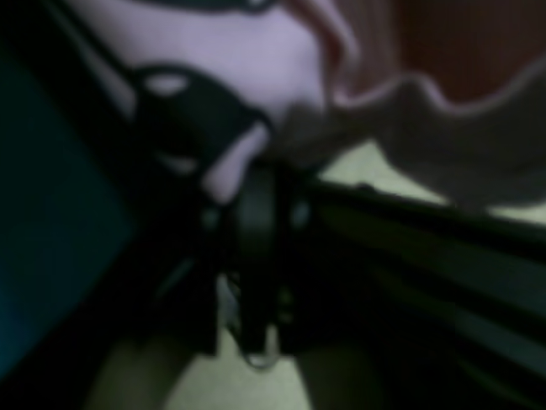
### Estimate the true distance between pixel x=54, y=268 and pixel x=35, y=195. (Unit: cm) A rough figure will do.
2 centimetres

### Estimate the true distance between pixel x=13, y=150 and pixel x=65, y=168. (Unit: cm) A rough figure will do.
1 centimetre

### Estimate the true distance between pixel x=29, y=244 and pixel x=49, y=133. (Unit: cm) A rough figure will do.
3 centimetres

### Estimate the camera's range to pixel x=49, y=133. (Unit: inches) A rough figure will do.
4 inches

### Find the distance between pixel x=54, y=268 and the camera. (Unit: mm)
108 millimetres

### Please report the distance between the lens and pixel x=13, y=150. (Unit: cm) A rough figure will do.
10 centimetres

